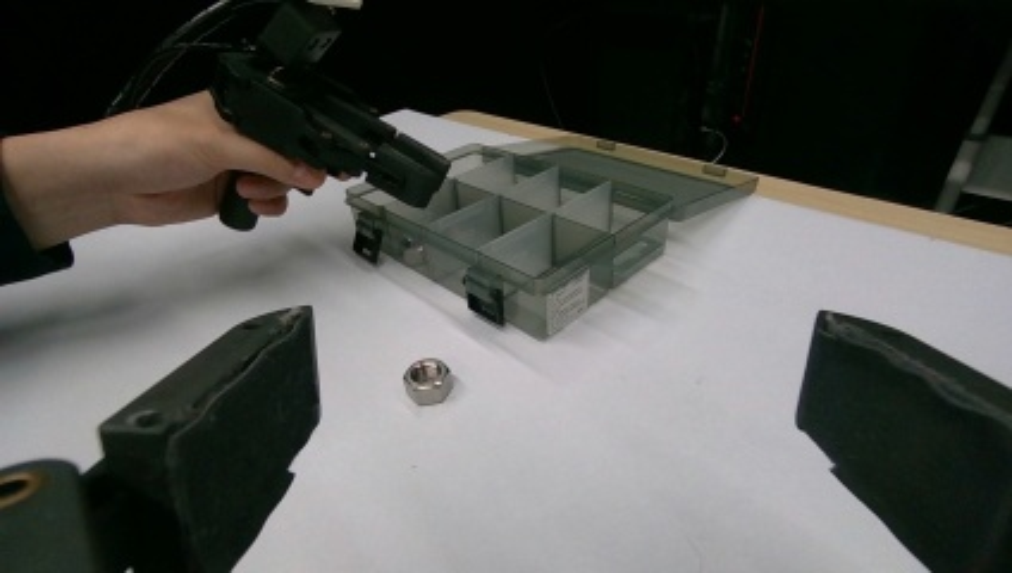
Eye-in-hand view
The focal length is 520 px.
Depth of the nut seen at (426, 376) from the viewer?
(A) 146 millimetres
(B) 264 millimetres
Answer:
B
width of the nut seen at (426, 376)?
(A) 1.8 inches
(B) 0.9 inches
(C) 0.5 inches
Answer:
B
